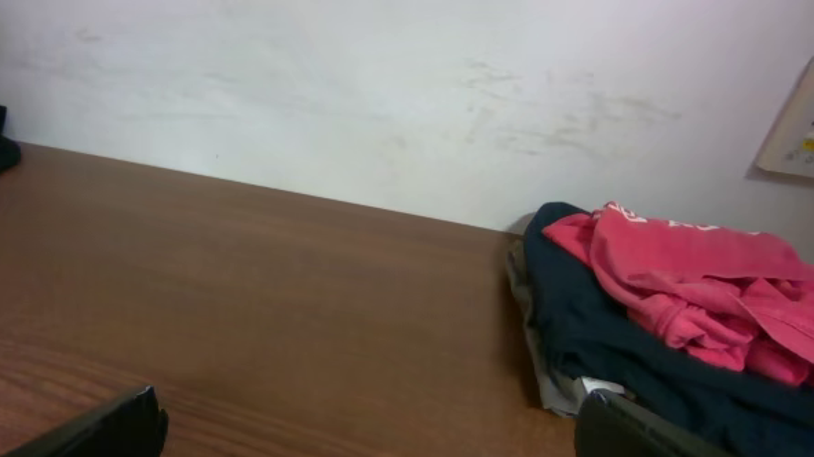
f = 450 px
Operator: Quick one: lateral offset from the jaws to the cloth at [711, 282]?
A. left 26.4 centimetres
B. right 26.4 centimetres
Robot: B
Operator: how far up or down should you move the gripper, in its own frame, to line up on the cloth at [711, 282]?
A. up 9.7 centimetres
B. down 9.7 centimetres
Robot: B
